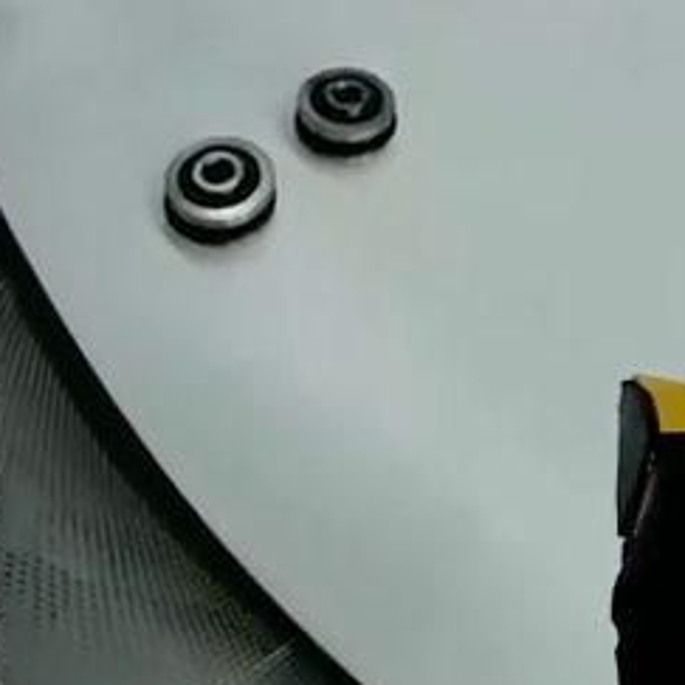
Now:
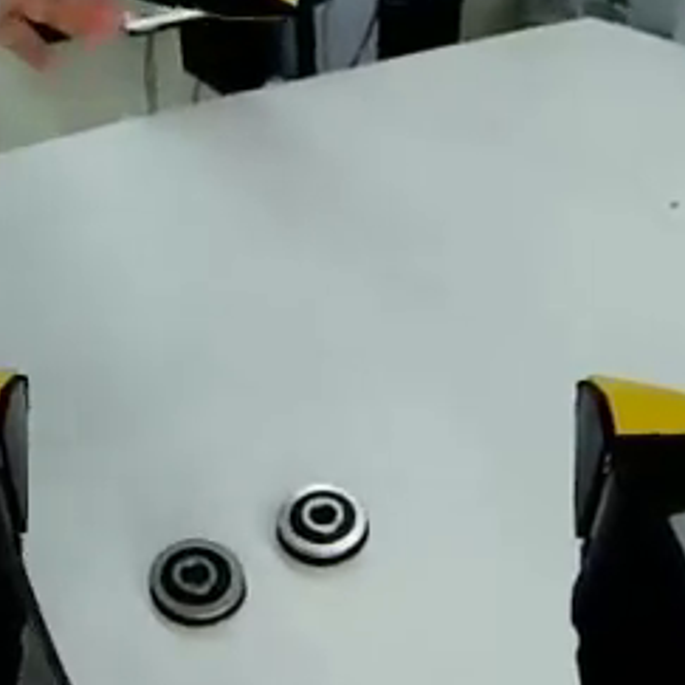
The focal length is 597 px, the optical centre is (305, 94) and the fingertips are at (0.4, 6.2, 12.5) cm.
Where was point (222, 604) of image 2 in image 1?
[250, 206]
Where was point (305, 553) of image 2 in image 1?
[332, 140]
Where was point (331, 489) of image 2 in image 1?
[351, 68]
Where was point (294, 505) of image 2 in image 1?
[314, 87]
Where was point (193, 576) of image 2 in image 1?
[215, 174]
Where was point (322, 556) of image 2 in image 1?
[351, 142]
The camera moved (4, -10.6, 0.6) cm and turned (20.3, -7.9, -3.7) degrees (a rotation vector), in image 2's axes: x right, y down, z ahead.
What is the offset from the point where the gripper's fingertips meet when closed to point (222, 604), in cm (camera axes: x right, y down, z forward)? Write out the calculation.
Same point in image 1: (250, 206)
Lens distortion: too large to triangulate
Depth ≈ 18.4 cm
Right of the camera ≈ -3.5 cm
Down from the camera ≈ 21.8 cm
Offset = (right, down, depth) - fingertips = (-3.5, 21.8, 18.4) - (0.4, 6.2, 12.5) = (-3.9, 15.6, 5.9) cm
Is that point where the fingertips would close? no
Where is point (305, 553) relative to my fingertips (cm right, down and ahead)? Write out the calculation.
Same point in image 1: (332, 140)
Lens distortion: too large to triangulate
Depth ≈ 21.1 cm
Right of the camera ≈ 0.0 cm
Down from the camera ≈ 20.8 cm
Offset = (right, down, depth) - fingertips = (0.0, 20.8, 21.1) - (0.4, 6.2, 12.5) = (-0.4, 14.6, 8.6) cm
Is that point where the fingertips would close? no
